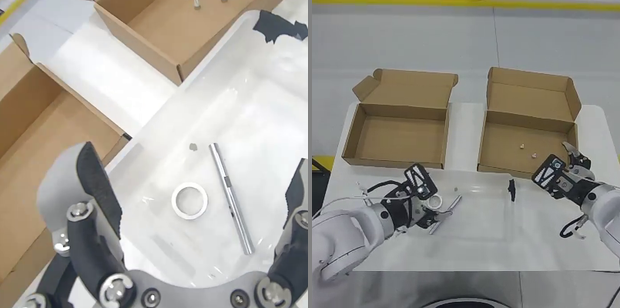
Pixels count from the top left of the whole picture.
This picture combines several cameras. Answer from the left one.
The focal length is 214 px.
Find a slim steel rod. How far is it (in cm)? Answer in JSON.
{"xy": [230, 197], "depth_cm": 29.3}
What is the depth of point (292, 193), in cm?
10.7
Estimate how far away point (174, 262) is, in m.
0.281
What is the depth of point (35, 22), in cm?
143.3
